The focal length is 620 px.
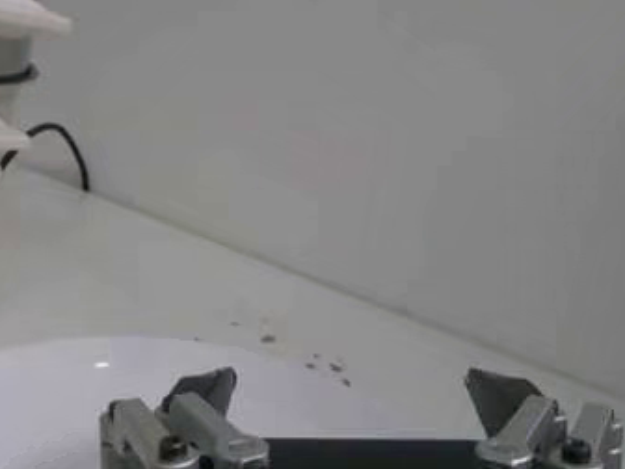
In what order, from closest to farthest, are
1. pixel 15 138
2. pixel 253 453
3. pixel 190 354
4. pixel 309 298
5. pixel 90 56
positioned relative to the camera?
pixel 253 453 → pixel 15 138 → pixel 190 354 → pixel 309 298 → pixel 90 56

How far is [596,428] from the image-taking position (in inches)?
6.38

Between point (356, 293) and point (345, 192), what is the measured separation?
0.098 m

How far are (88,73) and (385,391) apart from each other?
17.66 inches

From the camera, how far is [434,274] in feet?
1.876

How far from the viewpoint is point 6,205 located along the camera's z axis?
0.570m

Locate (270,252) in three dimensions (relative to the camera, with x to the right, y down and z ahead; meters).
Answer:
(-0.042, 0.018, 0.619)

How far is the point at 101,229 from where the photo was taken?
1.901 feet

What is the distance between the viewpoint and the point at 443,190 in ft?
1.816

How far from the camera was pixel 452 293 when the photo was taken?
22.42 inches

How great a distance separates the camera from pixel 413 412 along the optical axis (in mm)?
427

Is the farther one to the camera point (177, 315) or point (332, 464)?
point (177, 315)

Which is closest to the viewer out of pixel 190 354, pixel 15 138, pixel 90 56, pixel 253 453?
pixel 253 453

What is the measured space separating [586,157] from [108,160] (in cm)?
46.9

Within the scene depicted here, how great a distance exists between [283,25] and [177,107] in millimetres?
134

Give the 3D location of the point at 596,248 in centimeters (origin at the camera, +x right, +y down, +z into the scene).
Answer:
(24.3, 1.2, 52.2)

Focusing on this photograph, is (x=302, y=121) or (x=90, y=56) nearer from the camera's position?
(x=302, y=121)

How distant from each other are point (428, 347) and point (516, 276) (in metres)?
0.102

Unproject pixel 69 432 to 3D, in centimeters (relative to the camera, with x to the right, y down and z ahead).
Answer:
(-11.8, 9.6, 29.9)

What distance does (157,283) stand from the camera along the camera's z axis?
0.503 m

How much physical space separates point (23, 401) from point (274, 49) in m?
0.397

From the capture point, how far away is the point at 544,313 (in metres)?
0.547

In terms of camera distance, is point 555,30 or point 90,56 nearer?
point 555,30
